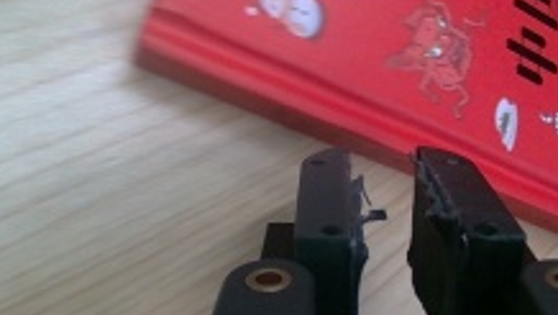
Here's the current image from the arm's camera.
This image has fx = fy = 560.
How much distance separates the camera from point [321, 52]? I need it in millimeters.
116 millimeters
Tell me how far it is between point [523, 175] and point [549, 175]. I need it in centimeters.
0.9 centimeters
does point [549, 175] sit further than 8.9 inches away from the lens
no
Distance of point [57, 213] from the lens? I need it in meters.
0.100 meters
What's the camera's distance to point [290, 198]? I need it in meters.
0.118 meters
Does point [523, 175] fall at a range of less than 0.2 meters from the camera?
yes
